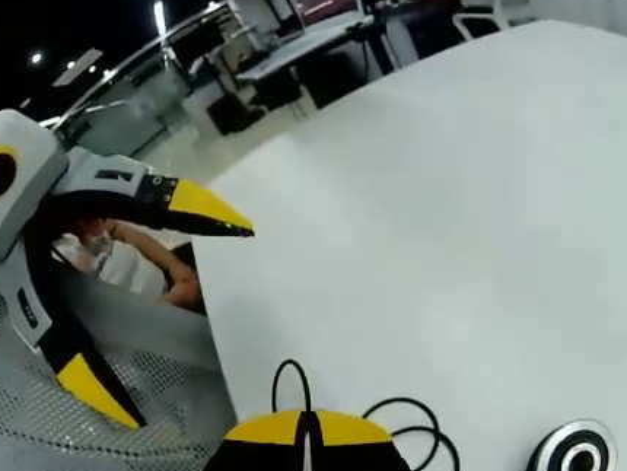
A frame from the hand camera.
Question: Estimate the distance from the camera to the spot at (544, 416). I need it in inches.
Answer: 3.7

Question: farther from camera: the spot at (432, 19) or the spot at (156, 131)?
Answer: spot at (156, 131)

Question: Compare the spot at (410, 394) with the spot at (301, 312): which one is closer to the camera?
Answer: spot at (410, 394)

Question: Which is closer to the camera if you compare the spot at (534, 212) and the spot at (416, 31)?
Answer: spot at (534, 212)

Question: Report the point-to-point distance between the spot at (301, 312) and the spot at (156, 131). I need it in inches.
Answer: 212.2

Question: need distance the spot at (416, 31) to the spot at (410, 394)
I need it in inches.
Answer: 81.6

